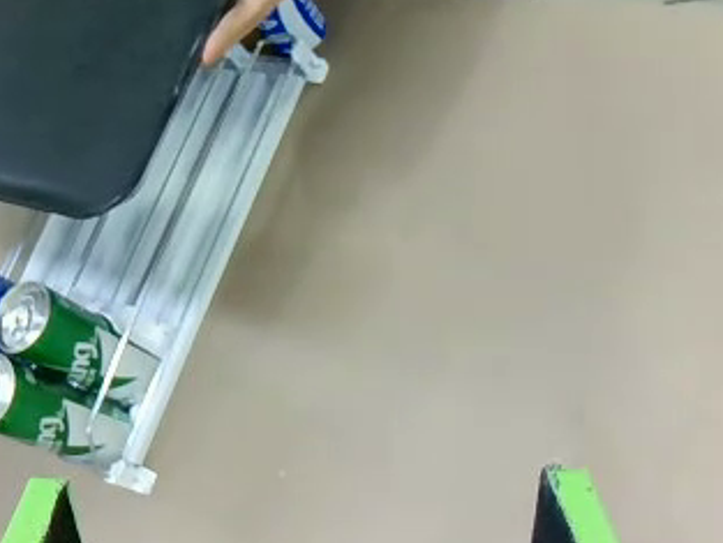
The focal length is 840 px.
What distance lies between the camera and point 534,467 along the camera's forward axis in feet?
1.663

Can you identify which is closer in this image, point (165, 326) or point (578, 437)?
point (578, 437)

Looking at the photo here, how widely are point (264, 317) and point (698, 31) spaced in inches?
15.32

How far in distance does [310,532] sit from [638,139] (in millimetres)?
350

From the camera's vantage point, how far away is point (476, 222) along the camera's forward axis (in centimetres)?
58.5

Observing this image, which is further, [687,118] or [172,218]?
[172,218]

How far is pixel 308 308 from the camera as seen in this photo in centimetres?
61.3

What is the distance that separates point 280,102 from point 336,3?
0.357 feet

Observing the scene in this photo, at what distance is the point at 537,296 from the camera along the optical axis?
1.797 ft

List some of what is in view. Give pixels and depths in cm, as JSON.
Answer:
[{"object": "tray", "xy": [38, 35], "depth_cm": 57.9}]

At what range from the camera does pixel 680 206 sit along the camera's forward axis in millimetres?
531

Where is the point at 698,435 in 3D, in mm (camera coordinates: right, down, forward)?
(204, 100, 474)

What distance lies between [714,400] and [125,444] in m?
0.419

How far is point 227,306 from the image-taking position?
641 millimetres

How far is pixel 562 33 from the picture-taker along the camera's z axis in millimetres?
614

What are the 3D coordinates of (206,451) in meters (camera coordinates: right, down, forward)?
(-0.113, 0.133, 0.601)

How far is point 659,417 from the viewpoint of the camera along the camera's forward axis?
1.598ft

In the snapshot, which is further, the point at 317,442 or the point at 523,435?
the point at 317,442
